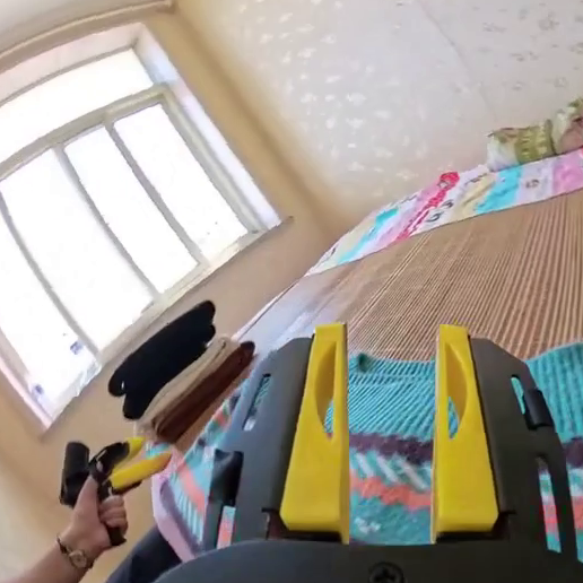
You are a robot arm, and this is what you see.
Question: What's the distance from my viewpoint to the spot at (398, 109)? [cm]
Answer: about 155.3 centimetres

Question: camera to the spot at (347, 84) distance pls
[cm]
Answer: about 167.7 centimetres

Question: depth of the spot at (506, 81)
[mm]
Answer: about 1083 millimetres

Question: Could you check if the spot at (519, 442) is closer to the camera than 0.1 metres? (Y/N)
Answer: Y

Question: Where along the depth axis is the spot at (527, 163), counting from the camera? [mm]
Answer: about 991 millimetres

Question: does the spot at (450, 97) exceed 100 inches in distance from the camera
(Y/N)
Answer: N

